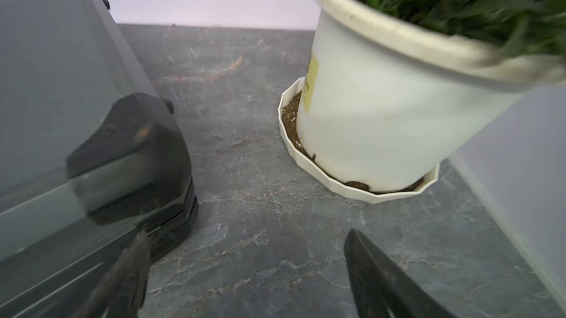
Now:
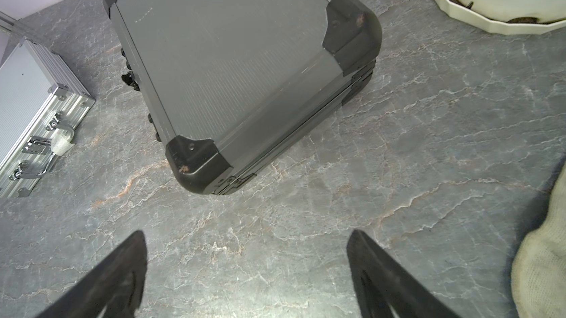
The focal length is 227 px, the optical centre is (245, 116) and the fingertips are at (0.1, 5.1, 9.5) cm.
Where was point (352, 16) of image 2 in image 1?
[135, 125]
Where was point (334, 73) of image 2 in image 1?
[64, 217]
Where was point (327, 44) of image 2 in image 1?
[75, 159]
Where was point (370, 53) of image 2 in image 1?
[155, 188]
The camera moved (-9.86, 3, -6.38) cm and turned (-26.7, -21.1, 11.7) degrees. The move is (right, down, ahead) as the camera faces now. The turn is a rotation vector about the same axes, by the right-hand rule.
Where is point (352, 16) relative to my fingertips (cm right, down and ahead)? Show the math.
In image 1: (135, 125)
Lens distortion: small
Without the rotation = (135, 125) rotated by (26.7, 21.1, -11.7) degrees = (216, 31)
Disparity in x = 216 - 352 = -136 px
Pixels from centre = 216 - 245 = -29 px
Depth = (focal length × move right - pixels from centre × move ahead) / disparity = (227 × (-9.86) - (-29) × (-6.38)) / (-136) = (-2238.22 - 185.02) / (-136) = -2423.24 / (-136) = 17.8 cm
Right of the camera ≈ 8.3 cm
Down from the camera ≈ -7.3 cm
Offset = (right, down, depth) - fingertips = (8.3, -7.3, 17.8) - (0.1, 5.1, 9.5) = (8.2, -12.4, 8.3) cm
Between the fingers? no
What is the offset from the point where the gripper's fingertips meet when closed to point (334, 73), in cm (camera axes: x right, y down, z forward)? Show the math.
In image 1: (64, 217)
Lens distortion: small
Without the rotation = (64, 217) rotated by (26.7, 21.1, -11.7) degrees = (192, 117)
Disparity in x = 192 - 334 = -142 px
Pixels from centre = 192 - 245 = -53 px
Depth = (focal length × move right - pixels from centre × move ahead) / disparity = (227 × (-9.86) - (-53) × (-6.38)) / (-142) = (-2238.22 - 338.14) / (-142) = -2576.36 / (-142) = 18.1 cm
Right of the camera ≈ 7.1 cm
Down from the camera ≈ -3.3 cm
Offset = (right, down, depth) - fingertips = (7.1, -3.3, 18.1) - (0.1, 5.1, 9.5) = (7.0, -8.4, 8.6) cm
Between the fingers? no
